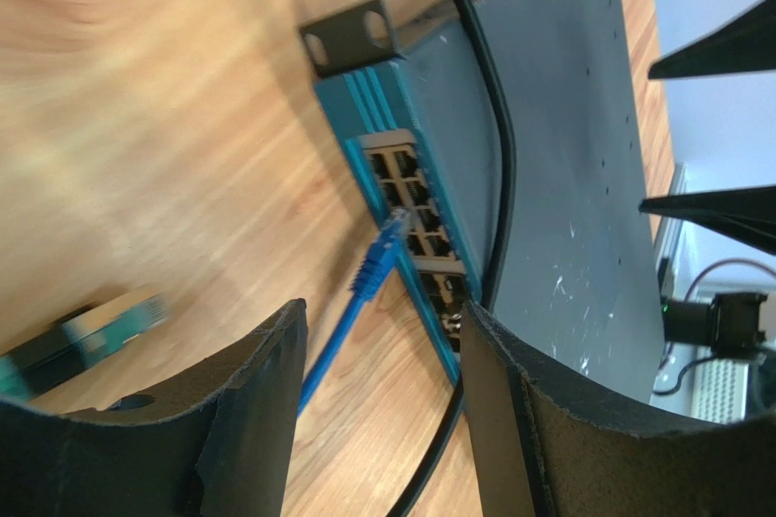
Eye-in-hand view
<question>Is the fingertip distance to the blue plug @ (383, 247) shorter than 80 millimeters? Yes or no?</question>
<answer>Yes.</answer>
